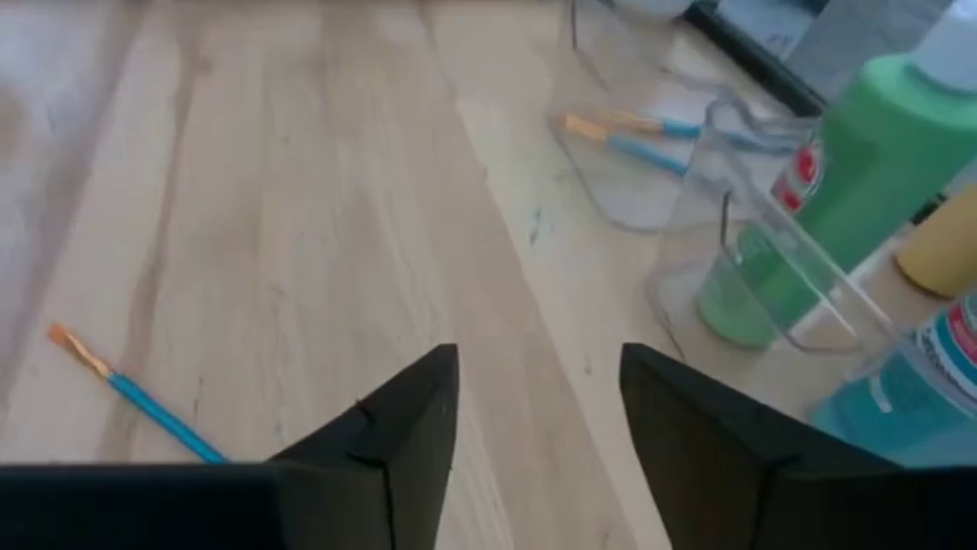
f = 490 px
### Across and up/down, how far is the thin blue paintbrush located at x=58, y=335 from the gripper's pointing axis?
left 0.208 m / down 0.046 m

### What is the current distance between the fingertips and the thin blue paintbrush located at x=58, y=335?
0.236 m

